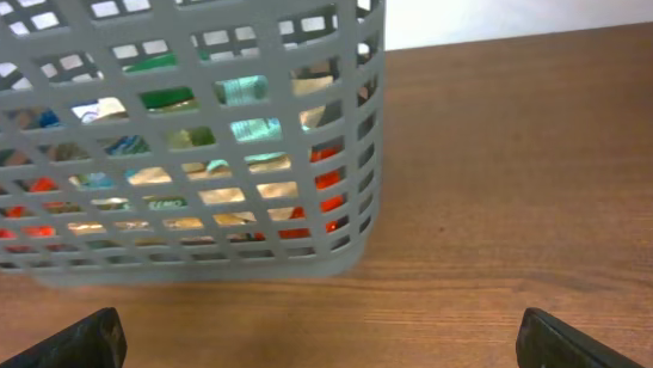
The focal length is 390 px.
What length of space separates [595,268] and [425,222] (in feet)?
0.424

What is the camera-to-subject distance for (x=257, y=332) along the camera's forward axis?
11.59 inches

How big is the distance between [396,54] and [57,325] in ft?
1.734

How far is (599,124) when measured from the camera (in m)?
0.400

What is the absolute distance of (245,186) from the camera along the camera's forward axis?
22.6 cm

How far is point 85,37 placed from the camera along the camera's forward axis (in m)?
0.159

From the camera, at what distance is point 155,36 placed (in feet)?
0.522

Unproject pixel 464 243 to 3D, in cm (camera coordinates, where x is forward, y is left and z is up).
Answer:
(32.4, -11.5, -4.9)

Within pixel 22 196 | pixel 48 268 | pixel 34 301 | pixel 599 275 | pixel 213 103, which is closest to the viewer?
pixel 213 103

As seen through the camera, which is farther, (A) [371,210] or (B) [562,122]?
(B) [562,122]

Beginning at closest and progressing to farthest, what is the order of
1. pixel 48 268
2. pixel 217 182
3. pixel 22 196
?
pixel 217 182, pixel 22 196, pixel 48 268

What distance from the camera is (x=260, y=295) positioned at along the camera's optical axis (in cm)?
31.8

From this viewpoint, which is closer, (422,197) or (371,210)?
(371,210)

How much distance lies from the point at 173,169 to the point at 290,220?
0.079 m

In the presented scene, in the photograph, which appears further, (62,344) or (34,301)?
(34,301)

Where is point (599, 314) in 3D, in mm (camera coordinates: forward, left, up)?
(264, -187, -89)

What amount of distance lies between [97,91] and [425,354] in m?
0.251

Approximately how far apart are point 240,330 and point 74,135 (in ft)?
0.595

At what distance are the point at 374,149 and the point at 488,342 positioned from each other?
153mm

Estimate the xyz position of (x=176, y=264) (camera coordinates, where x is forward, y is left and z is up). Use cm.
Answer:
(30.7, 12.0, -6.4)

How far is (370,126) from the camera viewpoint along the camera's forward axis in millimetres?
228

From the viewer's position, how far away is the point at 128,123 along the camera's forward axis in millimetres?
194

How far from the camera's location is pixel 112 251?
297mm
